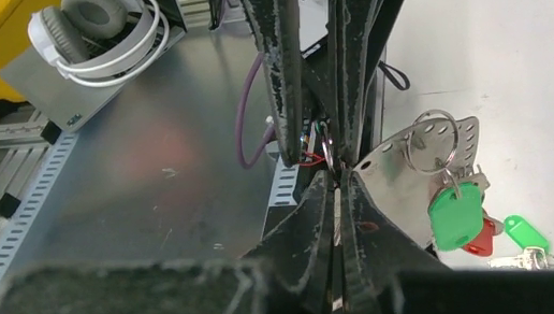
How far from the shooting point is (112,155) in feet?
2.28

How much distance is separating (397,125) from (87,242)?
16.03 inches

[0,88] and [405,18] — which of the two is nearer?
[405,18]

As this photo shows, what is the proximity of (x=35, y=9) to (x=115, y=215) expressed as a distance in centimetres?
215.2

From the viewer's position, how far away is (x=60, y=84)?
81.2 centimetres

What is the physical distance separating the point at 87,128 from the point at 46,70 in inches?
7.40

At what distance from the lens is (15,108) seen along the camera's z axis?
2.40 m

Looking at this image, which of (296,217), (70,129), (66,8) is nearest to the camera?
(296,217)

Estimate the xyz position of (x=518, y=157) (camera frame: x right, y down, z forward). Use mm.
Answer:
(256, 1, 462)

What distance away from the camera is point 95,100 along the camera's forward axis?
751 mm

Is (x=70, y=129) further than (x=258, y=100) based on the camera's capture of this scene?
Yes

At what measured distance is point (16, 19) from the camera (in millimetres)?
2287

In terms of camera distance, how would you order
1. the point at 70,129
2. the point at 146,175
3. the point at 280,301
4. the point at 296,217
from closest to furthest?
1. the point at 280,301
2. the point at 296,217
3. the point at 146,175
4. the point at 70,129

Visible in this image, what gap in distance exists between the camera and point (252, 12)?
130 millimetres

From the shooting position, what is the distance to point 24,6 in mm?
2326

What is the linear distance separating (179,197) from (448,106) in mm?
348

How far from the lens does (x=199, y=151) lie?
637mm

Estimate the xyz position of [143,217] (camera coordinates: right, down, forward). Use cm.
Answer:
(-16.1, 7.3, 60.4)

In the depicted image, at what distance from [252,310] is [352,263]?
0.05 meters

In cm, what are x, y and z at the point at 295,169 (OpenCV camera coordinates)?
(2.4, 1.4, 56.2)

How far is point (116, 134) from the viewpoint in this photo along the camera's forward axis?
717mm

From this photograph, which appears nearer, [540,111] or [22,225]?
[540,111]

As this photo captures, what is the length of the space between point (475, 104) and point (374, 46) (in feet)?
1.35
